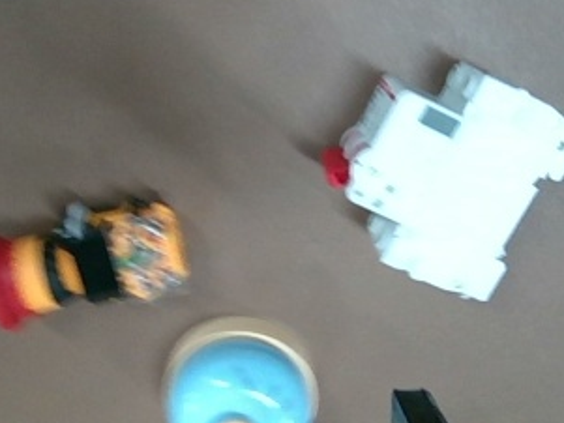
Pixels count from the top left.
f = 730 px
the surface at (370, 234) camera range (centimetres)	30
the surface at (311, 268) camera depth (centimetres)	31
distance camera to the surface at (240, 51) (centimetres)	28
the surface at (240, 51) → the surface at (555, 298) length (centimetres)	17
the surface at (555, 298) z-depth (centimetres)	32
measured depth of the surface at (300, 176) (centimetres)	30
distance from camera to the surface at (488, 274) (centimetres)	28
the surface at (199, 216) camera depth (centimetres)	30
